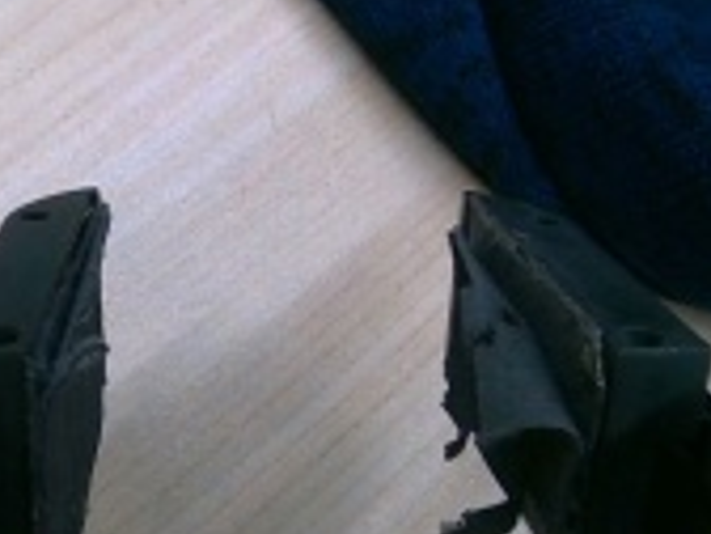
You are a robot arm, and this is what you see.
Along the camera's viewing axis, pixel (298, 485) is 0.159 meters out.
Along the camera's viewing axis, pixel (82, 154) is 0.164 meters out.
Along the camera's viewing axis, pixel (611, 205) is 0.183 meters out.
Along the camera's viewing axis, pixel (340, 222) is 0.176 meters out.
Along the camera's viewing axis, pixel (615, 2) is 0.175 meters out.
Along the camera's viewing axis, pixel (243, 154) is 0.174 meters out.
